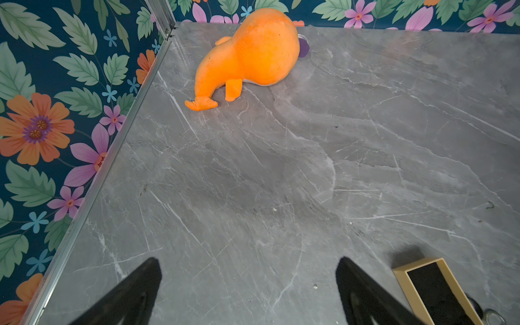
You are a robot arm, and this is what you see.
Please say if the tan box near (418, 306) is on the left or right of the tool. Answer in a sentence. The side of the gripper that the tan box is on is the right.
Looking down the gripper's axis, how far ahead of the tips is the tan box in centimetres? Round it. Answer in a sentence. In the pointing direction, the distance still to close between the jaws and the tan box is 6 centimeters.
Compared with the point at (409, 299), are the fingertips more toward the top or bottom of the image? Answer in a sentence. The fingertips are closer to the top edge than the point at (409, 299).
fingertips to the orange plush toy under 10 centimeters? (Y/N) N
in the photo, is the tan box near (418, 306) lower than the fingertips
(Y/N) Y.
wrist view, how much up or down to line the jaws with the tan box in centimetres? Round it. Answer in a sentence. Aligning the fingers with the tan box, as seen in the wrist camera, takes a vertical move of 15 centimeters down.
